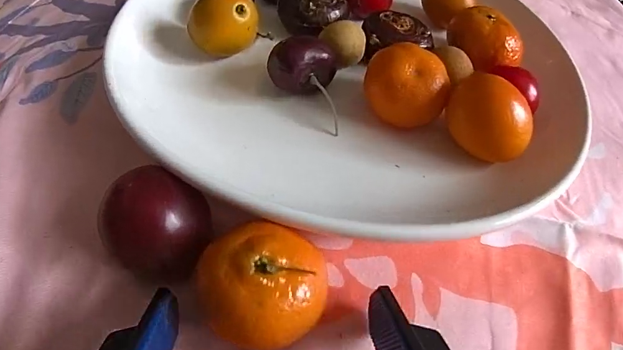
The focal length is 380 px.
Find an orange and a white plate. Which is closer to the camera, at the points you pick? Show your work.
Orange: pixel (262, 278), depth: about 9.9 cm
White plate: pixel (258, 147), depth: about 15.8 cm
Comparison: 9.9 < 15.8
Closer to the camera: orange
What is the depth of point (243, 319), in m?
0.100
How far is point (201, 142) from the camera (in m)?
0.153
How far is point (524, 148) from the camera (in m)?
0.136
